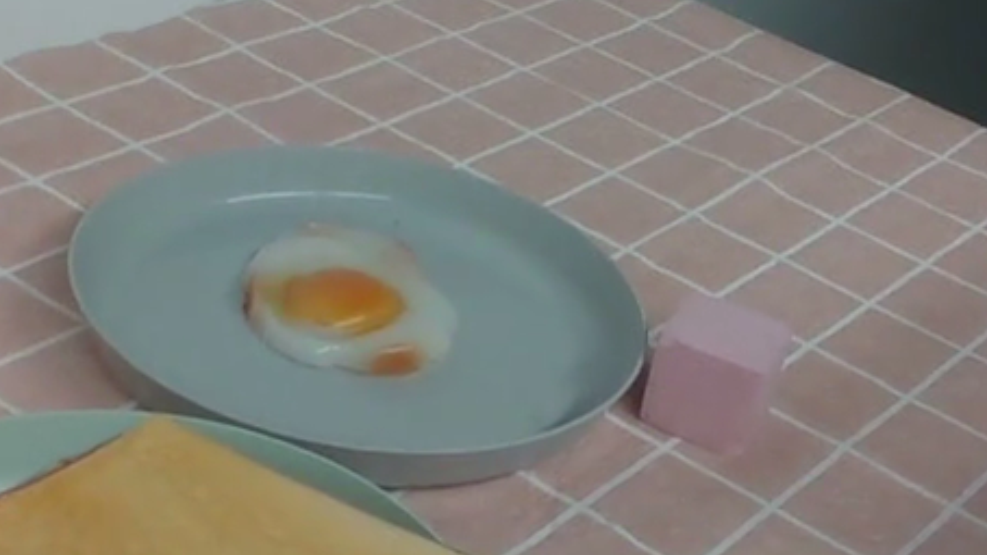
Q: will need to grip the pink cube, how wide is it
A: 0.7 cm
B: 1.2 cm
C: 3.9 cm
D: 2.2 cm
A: C
